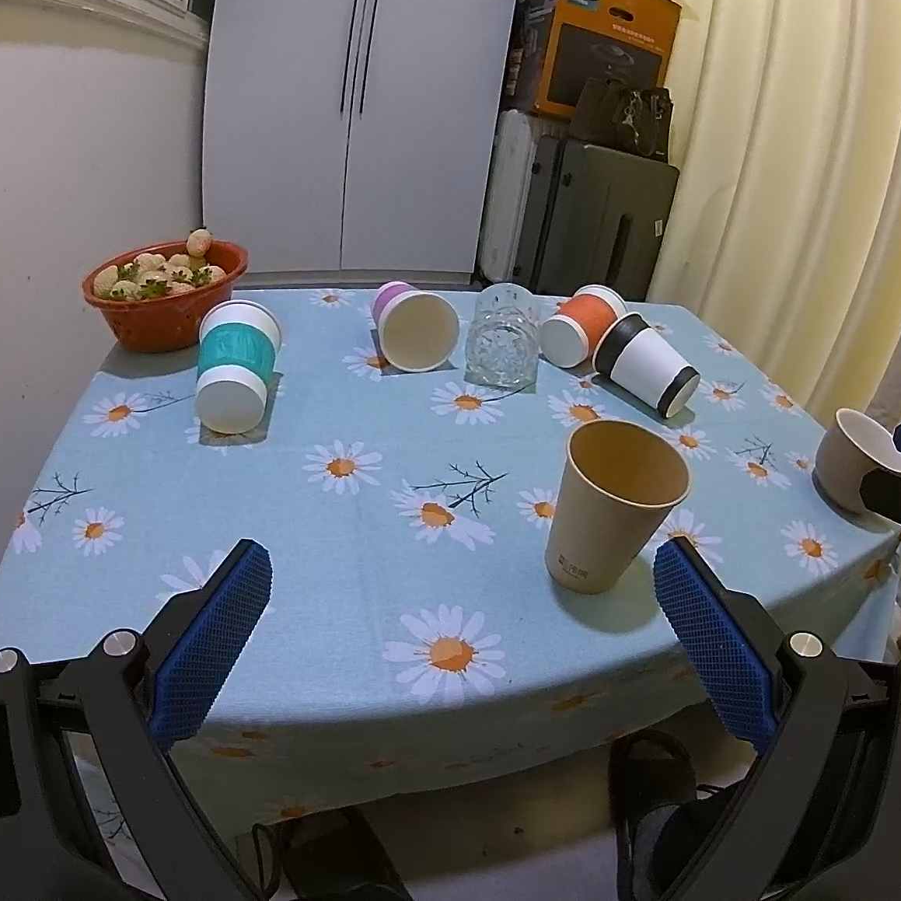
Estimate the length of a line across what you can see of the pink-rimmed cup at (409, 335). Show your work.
Actual span ≈ 7.5 cm
Edges: (397, 368), (426, 291)
Span in the image = √((426 - 397)² + (368 - 291)²) = 82 px
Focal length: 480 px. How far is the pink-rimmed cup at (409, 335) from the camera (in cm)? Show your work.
Distance from the camera = focal length · actual span / span in the image = 480 · 7.5 / 82 = 43.9 cm
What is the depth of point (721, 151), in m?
1.05
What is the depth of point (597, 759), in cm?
51.2
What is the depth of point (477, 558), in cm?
28.3
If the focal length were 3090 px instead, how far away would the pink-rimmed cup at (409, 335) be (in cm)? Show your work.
Distance from the camera = focal length · actual span / span in the image = 3090 · 7.5 / 82 = 282.6 cm
